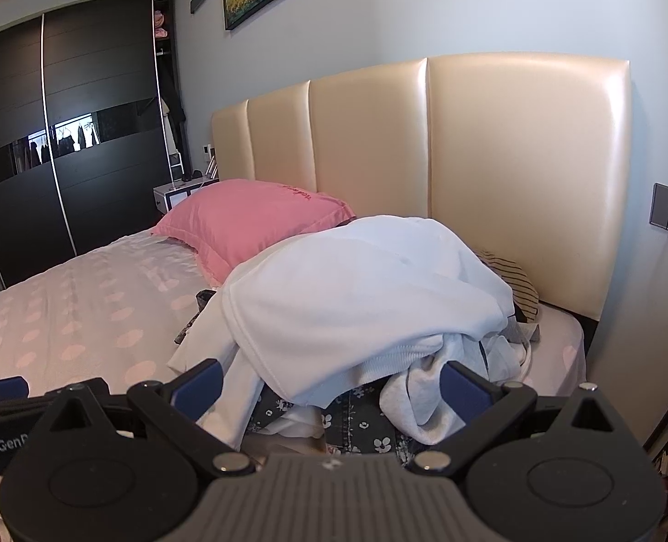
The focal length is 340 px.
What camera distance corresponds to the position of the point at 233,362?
410 mm

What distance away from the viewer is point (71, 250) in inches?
83.77

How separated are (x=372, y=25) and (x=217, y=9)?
130.0cm

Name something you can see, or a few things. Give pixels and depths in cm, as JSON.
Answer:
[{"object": "pink pillow", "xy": [252, 219], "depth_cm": 101.2}, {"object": "cream garment", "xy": [238, 401], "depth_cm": 38.6}, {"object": "pale blue-white sweatshirt", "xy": [362, 302], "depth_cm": 33.8}]

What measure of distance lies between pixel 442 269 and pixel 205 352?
324mm

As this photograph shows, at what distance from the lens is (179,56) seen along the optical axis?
2.170 m

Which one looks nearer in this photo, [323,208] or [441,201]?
[441,201]

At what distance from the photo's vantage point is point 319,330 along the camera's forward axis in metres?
0.345

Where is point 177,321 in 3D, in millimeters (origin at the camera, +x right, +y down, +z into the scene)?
(-386, 122, 774)

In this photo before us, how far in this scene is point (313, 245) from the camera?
417 millimetres

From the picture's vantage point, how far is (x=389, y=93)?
0.799m

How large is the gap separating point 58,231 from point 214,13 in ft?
6.439

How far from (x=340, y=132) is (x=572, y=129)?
68.6cm

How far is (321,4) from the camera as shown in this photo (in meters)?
0.974

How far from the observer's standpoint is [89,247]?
7.309ft

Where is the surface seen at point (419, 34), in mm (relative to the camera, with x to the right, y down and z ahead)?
(238, -661, 766)

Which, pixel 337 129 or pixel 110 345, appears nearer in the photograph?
pixel 110 345

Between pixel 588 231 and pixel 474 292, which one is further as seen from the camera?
pixel 588 231
